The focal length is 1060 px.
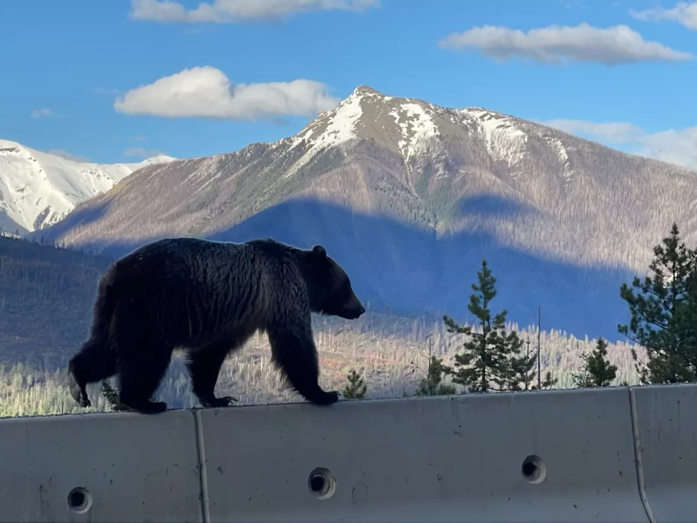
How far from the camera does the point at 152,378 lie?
7.57m

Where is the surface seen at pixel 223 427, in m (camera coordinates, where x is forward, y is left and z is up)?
(7.16, 0.85, -1.12)

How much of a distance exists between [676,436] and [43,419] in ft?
15.3

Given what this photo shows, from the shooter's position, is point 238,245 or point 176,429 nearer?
point 176,429

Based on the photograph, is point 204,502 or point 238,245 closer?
point 204,502

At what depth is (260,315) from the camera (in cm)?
833

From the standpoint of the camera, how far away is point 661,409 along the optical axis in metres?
8.13

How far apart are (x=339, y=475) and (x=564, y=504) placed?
1707mm

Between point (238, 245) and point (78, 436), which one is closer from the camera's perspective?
point (78, 436)

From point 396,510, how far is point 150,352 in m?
2.07

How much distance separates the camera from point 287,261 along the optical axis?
8.70 meters

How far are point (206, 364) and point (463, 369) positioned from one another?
33137 mm

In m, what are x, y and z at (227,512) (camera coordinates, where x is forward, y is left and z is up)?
(7.07, 0.80, -1.67)

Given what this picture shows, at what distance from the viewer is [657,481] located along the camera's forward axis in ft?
26.3

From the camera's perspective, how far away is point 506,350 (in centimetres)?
4041

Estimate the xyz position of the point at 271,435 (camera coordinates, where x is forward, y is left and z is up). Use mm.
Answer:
(7286, 528, -1194)

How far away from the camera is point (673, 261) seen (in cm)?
3306

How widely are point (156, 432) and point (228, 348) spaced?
5.70 feet

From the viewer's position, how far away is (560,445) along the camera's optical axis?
785 centimetres

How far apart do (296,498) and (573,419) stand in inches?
86.0

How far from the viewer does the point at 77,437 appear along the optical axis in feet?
22.1
